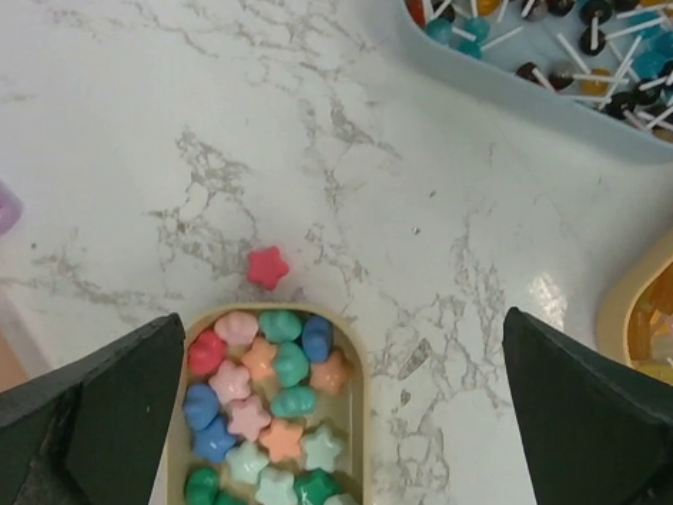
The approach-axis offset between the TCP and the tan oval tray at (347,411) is 48 mm.
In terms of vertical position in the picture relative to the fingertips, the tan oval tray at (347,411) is further down.
